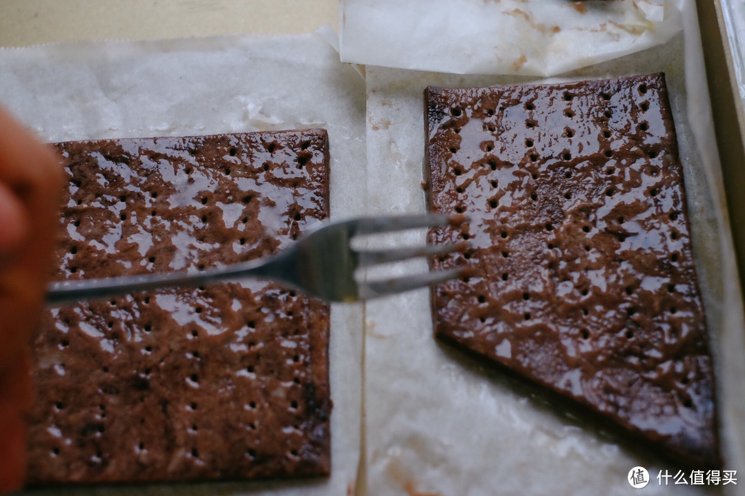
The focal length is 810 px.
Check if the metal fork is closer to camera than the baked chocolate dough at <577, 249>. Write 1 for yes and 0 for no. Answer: 1
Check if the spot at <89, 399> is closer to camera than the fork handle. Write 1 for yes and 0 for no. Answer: 0
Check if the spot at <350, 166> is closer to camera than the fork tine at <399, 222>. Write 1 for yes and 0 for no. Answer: 0
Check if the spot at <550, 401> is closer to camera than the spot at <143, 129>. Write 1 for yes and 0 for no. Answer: 1
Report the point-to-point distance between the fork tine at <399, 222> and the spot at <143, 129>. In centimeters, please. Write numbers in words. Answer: Fourteen centimetres
